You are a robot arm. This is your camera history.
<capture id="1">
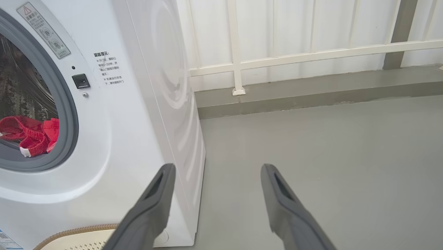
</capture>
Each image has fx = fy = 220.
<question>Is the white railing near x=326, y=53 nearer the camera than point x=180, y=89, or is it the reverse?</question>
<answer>point x=180, y=89</answer>
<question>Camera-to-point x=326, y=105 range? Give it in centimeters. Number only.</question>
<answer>109</answer>
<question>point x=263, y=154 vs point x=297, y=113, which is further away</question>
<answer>point x=297, y=113</answer>
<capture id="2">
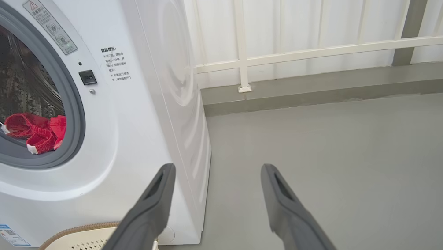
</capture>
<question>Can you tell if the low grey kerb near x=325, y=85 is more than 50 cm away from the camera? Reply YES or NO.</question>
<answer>YES.</answer>
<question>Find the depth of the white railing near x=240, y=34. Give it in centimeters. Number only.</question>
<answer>99</answer>
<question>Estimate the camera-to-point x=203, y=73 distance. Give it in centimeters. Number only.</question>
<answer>116</answer>
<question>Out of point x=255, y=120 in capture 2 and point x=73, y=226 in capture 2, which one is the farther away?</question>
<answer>point x=255, y=120 in capture 2</answer>
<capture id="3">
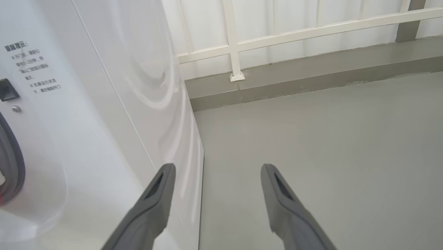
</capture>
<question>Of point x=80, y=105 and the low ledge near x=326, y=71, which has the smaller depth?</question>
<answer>point x=80, y=105</answer>
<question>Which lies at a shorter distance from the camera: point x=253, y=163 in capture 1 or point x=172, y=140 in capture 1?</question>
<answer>point x=172, y=140 in capture 1</answer>
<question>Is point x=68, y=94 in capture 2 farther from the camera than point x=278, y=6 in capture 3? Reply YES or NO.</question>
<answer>NO.</answer>
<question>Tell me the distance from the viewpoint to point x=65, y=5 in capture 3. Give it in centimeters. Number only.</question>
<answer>19</answer>
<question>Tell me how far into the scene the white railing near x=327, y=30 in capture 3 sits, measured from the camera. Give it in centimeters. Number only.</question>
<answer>97</answer>
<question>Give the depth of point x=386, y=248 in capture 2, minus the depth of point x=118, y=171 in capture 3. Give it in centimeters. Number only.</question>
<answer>22</answer>
